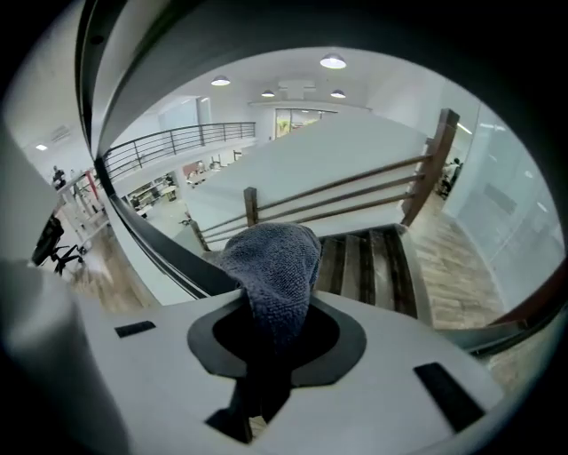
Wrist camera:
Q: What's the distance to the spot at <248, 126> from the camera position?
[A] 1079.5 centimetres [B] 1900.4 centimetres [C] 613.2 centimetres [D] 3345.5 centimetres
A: [C] 613.2 centimetres
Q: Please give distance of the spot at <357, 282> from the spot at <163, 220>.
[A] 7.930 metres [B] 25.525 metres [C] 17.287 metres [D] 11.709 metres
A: [A] 7.930 metres
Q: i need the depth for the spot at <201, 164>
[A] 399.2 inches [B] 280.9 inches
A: [B] 280.9 inches
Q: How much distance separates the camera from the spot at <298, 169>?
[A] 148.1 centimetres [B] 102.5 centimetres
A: [A] 148.1 centimetres
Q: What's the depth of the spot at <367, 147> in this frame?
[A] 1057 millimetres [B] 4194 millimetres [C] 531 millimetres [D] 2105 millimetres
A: [A] 1057 millimetres
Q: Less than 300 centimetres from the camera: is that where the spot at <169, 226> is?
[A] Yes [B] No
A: [B] No
